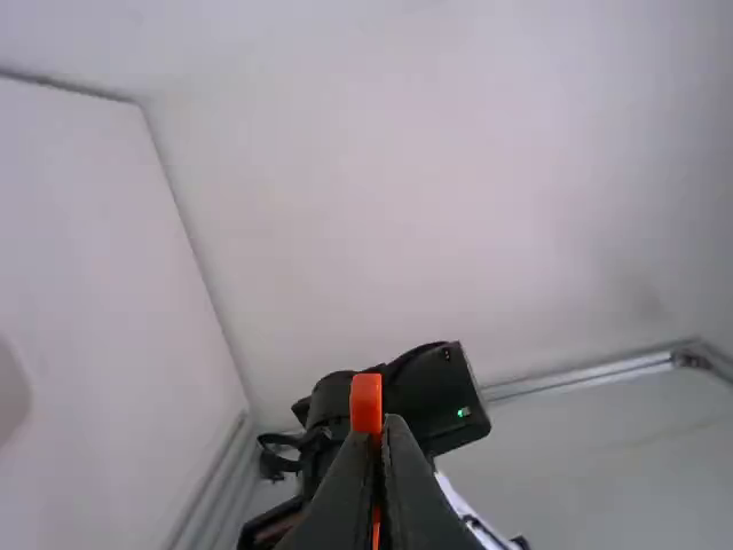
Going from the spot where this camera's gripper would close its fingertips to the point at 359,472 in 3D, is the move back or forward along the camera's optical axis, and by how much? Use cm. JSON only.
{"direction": "back", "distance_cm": 2.6}

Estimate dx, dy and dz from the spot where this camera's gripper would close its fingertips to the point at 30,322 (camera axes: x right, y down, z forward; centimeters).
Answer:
(-40.8, 1.6, 42.6)

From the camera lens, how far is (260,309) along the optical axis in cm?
99.0

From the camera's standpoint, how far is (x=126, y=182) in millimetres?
780

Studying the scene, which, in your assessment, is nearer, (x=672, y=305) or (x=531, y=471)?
(x=672, y=305)

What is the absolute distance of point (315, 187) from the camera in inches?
36.15

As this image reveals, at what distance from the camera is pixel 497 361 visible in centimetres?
99.4

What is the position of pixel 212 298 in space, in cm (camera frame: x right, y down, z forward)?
(-36.3, 4.2, 99.0)

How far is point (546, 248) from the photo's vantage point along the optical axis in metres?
0.92

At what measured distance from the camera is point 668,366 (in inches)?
36.46

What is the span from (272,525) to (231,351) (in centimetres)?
81.9

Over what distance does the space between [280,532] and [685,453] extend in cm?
98.2

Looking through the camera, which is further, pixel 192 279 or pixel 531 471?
pixel 531 471

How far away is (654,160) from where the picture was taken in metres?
0.87

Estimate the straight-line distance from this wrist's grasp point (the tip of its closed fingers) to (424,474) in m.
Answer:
0.03

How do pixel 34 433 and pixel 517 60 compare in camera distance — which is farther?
pixel 517 60

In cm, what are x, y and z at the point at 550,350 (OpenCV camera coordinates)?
(38.2, 15.5, 98.0)

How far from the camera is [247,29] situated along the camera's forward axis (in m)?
0.70

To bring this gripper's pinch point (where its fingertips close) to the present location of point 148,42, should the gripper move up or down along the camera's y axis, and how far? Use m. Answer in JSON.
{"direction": "up", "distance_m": 0.374}

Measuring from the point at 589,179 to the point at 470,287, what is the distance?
319 millimetres

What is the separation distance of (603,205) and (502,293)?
267 millimetres

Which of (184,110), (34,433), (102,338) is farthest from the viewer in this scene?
(184,110)

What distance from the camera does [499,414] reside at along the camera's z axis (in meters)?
1.01

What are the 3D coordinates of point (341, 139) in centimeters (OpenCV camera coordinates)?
(-6.9, -28.0, 89.2)

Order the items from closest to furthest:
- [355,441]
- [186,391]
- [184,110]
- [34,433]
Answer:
[355,441] → [34,433] → [186,391] → [184,110]

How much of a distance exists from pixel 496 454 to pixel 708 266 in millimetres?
605

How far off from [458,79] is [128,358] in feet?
2.48
